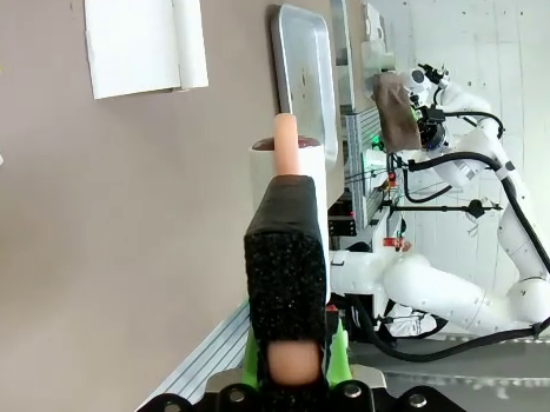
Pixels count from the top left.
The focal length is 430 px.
Which is the more distant of the roller handle @ (286,146) and the surface at (364,385)? Format: JSON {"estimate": "roller handle @ (286,146)"}
For my depth test, please say which of the surface at (478,152) and the surface at (193,51) is the farther object. Format: JSON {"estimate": "surface at (478,152)"}
What's the additional depth of the surface at (134,54) compared with the surface at (41,203) (centimeters)? Round it. Format: JSON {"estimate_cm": 5}
What is the distance between the surface at (41,203) and the roller handle @ (286,146), measured point to point (centimeters)? Round it. Format: JSON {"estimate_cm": 26}
What is the distance between the camera and the surface at (170,231) (centimeters)? Round it. Format: JSON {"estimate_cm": 50}
